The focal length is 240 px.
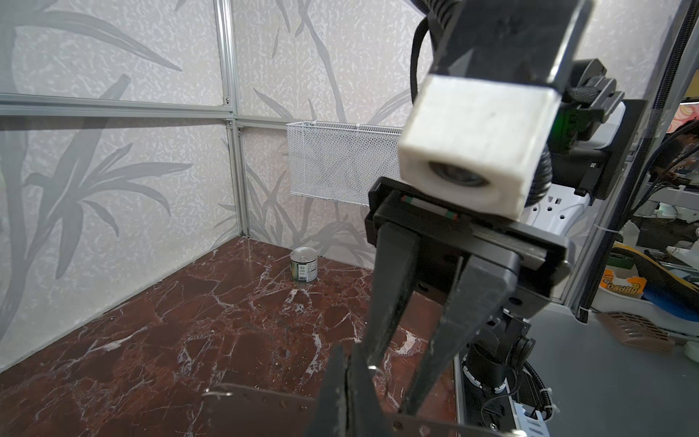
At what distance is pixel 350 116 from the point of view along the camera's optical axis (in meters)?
0.695

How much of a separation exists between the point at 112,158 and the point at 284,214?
18.00 inches

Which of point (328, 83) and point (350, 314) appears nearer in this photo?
point (350, 314)

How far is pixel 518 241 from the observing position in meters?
0.118

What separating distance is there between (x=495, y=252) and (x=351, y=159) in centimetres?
61.7

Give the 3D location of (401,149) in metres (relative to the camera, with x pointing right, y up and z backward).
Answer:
(0.015, 0.018, -0.069)

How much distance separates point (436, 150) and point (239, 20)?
2.945ft

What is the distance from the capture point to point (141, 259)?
0.616 metres

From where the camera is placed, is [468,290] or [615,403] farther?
[615,403]

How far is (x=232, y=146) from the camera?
2.680ft

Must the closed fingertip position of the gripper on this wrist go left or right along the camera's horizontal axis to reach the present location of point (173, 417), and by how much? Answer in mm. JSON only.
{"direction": "left", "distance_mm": 255}

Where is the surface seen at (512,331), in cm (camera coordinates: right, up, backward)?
(23.7, -15.4, -35.4)

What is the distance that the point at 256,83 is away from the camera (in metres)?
0.754

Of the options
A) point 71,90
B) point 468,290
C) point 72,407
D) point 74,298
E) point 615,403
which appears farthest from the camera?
point 74,298

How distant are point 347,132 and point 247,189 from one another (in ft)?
1.424

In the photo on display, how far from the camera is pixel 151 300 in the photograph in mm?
562

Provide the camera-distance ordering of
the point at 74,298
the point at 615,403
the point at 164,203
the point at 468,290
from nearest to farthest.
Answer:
the point at 468,290
the point at 615,403
the point at 74,298
the point at 164,203

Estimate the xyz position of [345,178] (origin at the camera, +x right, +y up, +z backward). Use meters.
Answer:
(-0.009, 0.108, -0.729)

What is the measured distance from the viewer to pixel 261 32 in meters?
0.701

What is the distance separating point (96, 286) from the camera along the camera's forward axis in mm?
536

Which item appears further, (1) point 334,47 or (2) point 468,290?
(1) point 334,47

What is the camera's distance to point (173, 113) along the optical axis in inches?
23.83

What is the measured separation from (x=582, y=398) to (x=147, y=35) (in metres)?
1.103

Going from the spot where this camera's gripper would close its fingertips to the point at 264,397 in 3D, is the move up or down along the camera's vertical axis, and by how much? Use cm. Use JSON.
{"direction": "down", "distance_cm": 2.8}

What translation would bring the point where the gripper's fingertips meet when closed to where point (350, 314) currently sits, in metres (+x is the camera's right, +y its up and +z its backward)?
(0.005, -0.158, -0.471)

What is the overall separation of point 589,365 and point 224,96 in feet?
3.623

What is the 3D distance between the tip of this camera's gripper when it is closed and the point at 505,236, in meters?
0.093
